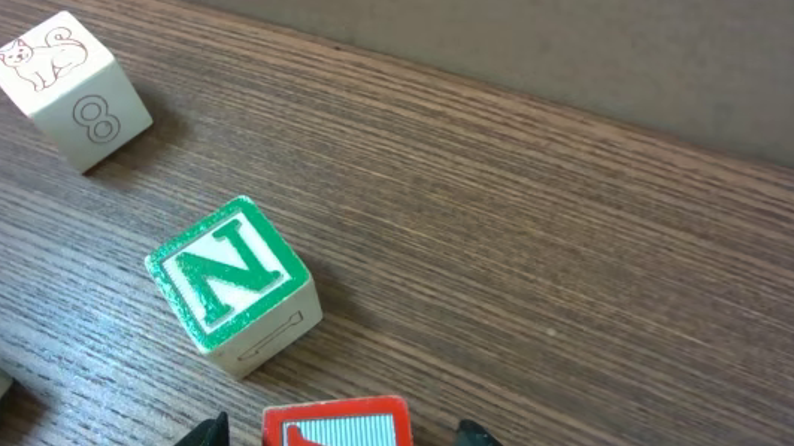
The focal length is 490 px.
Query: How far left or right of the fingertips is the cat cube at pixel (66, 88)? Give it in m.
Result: Left: 0.079 m.
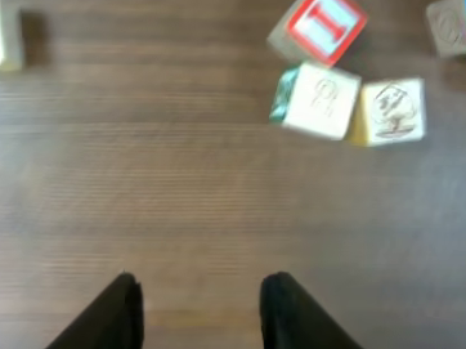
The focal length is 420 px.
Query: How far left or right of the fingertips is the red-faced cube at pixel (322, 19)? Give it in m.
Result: Right: 0.053 m.
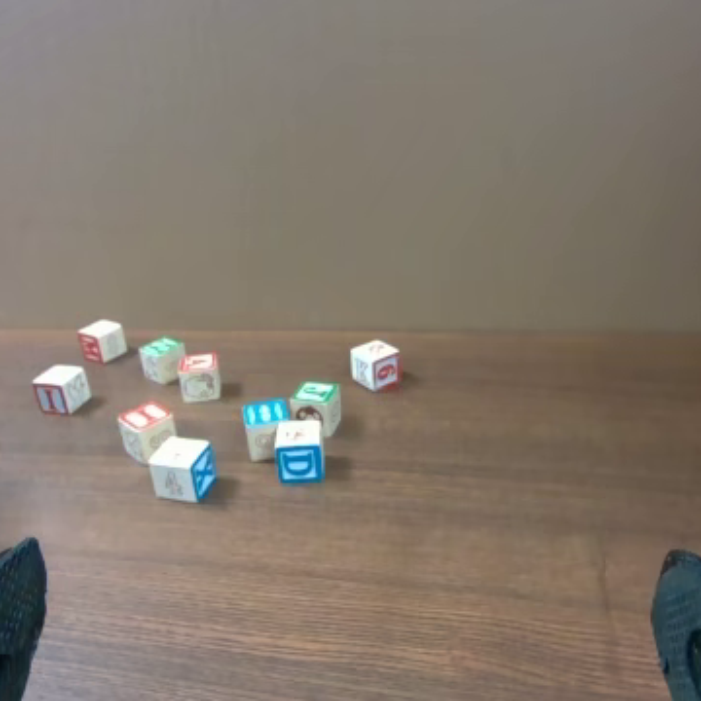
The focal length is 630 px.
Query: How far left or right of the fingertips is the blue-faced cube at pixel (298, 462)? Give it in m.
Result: Left: 0.035 m.
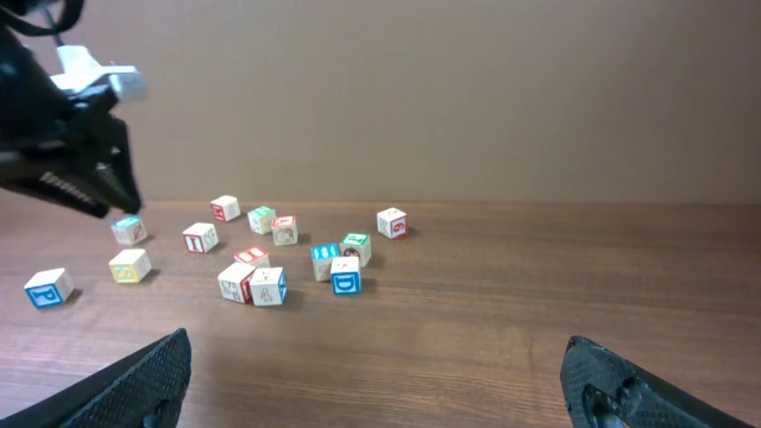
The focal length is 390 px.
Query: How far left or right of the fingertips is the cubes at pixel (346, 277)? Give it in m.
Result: Left: 0.034 m.
